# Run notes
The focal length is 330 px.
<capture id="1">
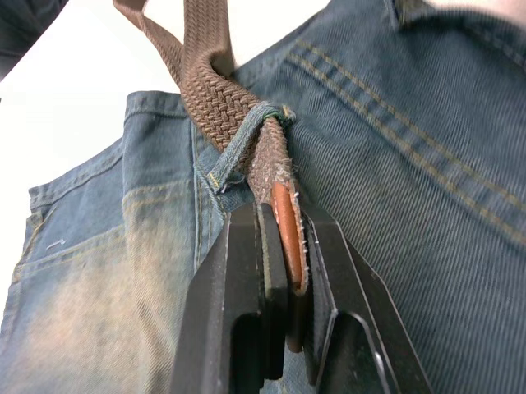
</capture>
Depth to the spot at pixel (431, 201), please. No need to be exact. Depth: 104 mm.
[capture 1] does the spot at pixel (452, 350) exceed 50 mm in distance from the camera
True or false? True
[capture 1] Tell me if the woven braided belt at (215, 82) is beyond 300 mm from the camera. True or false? False
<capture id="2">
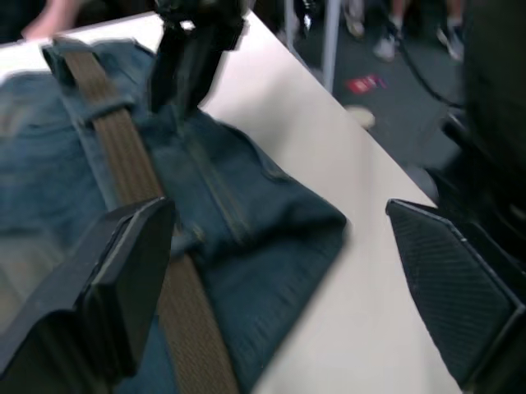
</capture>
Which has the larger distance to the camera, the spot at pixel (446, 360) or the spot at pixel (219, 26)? The spot at pixel (219, 26), I'd say.
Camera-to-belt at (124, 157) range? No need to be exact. Around 246 mm.
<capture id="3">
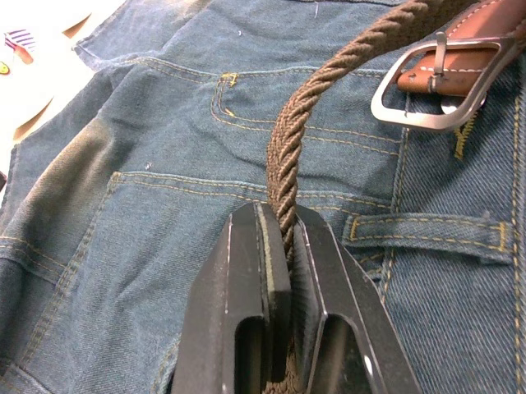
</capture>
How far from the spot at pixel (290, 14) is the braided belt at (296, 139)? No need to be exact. 189 mm or so.
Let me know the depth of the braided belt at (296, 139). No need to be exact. About 84 mm from the camera.
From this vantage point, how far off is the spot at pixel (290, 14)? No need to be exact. About 232 mm from the camera.
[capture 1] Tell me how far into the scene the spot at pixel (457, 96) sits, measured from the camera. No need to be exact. About 111 mm.
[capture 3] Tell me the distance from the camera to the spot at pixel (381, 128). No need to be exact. The camera is 145 mm from the spot at pixel (381, 128).
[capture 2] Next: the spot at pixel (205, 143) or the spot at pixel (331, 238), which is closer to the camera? Pretty sure it's the spot at pixel (331, 238).
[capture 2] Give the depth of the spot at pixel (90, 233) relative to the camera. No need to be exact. The spot at pixel (90, 233) sits about 69 mm away.
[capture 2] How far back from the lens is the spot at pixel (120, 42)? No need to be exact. I'd estimate 368 mm.
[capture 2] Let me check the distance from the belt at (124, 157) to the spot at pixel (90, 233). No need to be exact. I'd say 194 mm.
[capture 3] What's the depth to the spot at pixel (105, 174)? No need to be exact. 213 mm or so.
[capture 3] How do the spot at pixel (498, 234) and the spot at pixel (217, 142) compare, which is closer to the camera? The spot at pixel (498, 234) is closer.
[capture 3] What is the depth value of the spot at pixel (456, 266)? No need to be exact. 102 mm from the camera.
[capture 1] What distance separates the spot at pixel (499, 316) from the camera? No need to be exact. Around 84 mm.
